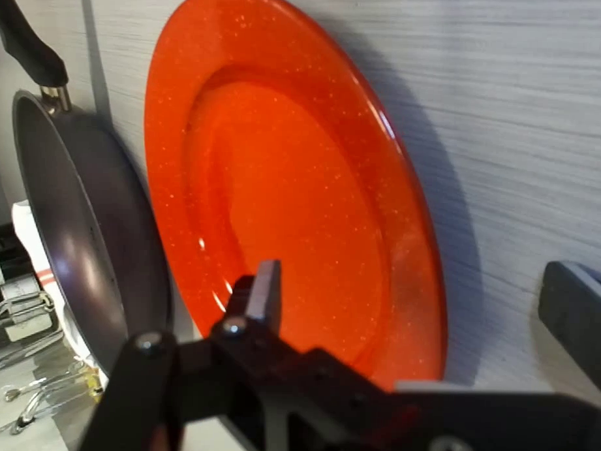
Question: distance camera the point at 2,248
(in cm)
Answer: Roughly 111.9cm.

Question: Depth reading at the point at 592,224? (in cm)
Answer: Roughly 14.0cm.

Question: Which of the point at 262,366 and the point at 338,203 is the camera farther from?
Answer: The point at 338,203.

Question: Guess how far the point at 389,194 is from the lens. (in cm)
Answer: Roughly 17.6cm.

